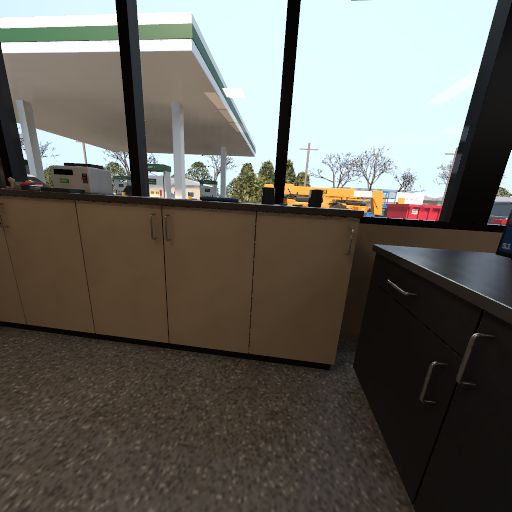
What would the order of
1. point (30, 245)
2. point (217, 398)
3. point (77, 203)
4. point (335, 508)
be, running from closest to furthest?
point (335, 508)
point (217, 398)
point (77, 203)
point (30, 245)

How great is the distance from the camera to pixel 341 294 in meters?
1.21

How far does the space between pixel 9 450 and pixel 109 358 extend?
1.782ft

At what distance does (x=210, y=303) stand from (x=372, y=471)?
1073mm

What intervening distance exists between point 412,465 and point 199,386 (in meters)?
1.01

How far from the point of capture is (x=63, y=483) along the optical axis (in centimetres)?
80.0

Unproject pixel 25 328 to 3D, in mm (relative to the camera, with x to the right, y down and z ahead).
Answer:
(-1787, 562, 1648)

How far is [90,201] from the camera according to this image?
4.110 feet

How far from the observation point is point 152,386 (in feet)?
4.02

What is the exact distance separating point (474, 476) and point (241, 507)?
73.3 cm

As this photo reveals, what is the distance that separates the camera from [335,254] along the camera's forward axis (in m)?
1.16

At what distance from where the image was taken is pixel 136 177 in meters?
1.67

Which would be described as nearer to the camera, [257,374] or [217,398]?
[217,398]

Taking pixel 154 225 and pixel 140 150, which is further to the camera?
pixel 140 150

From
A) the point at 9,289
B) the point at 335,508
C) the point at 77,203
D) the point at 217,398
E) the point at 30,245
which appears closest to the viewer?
the point at 335,508

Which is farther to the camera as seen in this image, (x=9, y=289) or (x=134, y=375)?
(x=9, y=289)

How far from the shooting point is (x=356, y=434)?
1.03 meters

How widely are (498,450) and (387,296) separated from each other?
22.58 inches

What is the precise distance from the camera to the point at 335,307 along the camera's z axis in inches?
48.57

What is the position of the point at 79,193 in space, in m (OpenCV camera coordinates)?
(-1.098, -0.389, 1.323)

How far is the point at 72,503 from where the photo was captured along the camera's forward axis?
0.75 meters

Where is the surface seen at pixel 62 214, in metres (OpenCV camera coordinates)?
(-1.178, -0.253, 1.294)

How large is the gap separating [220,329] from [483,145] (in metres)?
2.05
